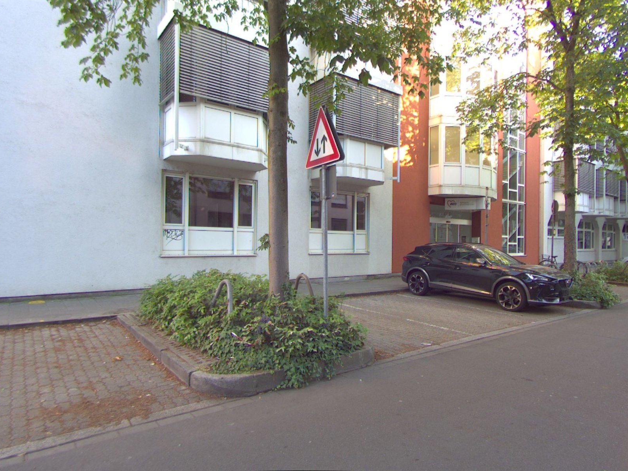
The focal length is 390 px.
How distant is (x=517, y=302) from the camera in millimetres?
9017

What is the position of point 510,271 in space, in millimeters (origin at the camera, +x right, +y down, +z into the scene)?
(4586, 804, 9123)

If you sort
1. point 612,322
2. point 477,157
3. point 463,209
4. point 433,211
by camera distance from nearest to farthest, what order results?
1. point 612,322
2. point 477,157
3. point 463,209
4. point 433,211

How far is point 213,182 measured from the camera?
47.3 ft

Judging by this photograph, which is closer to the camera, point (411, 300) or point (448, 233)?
point (411, 300)

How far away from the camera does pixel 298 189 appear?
12302 millimetres

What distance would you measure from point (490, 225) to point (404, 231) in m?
6.89

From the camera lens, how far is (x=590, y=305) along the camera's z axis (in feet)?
32.3

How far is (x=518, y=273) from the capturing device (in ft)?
30.0

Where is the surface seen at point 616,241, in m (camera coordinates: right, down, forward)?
(24.59, 0.51, 31.96)

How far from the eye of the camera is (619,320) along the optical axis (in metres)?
7.81

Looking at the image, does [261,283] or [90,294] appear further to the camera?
[90,294]

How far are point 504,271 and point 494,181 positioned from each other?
12.8m

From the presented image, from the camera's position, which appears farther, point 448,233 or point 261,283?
point 448,233

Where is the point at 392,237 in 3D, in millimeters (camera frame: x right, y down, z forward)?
(3143, 80, 15501)

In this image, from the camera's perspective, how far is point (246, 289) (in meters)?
5.27

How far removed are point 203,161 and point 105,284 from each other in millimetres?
3807

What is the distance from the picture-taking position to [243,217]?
45.2 feet

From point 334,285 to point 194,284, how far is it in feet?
19.7

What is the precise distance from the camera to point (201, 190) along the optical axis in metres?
14.4

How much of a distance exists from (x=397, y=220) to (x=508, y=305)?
6.88 m

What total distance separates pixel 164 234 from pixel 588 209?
27883mm

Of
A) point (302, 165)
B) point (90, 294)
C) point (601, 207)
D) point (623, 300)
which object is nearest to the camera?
point (302, 165)
